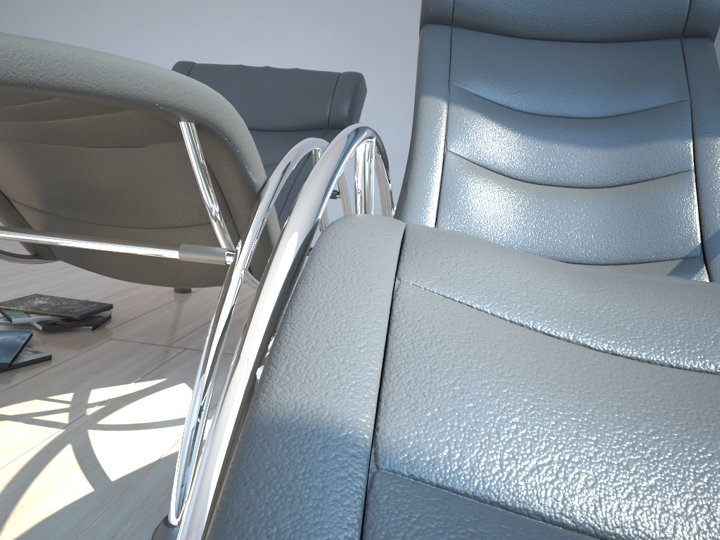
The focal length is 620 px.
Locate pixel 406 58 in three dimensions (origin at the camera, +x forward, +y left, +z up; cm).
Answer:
(394, -29, 134)

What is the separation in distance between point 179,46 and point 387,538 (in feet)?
14.3

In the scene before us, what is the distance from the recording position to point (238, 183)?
4.02 feet

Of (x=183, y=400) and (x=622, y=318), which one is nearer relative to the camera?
(x=622, y=318)

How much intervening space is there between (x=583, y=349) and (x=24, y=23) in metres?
4.88

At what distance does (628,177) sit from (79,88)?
1095 millimetres

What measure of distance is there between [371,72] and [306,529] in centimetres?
396

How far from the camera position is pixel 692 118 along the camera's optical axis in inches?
53.5

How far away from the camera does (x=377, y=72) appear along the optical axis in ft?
13.1

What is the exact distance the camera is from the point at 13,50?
0.59m

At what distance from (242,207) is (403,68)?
2937mm

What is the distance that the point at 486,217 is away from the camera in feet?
4.26

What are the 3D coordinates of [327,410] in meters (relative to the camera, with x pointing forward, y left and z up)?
(0.34, 0.02, -0.08)

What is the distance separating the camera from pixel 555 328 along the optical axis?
0.47m

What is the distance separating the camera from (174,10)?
13.5 feet

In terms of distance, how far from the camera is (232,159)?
115 centimetres

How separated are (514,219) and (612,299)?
0.81 meters

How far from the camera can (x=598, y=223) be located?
1288 mm

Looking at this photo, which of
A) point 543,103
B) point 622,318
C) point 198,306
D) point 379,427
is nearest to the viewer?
point 379,427

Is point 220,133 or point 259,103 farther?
point 259,103

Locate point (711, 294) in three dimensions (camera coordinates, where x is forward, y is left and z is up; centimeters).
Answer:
(53, -30, -2)

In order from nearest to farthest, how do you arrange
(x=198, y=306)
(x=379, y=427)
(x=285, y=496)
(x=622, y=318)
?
(x=285, y=496), (x=379, y=427), (x=622, y=318), (x=198, y=306)

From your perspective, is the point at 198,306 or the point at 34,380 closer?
the point at 34,380
